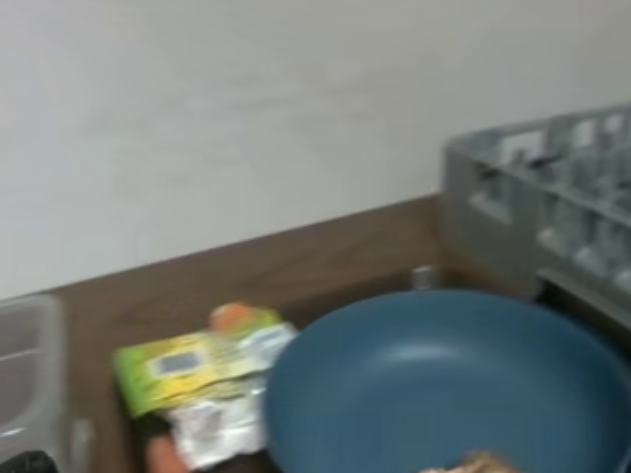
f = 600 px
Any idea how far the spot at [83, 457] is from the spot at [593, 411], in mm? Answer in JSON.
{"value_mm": 291}

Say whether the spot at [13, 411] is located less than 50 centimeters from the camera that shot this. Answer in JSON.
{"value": true}

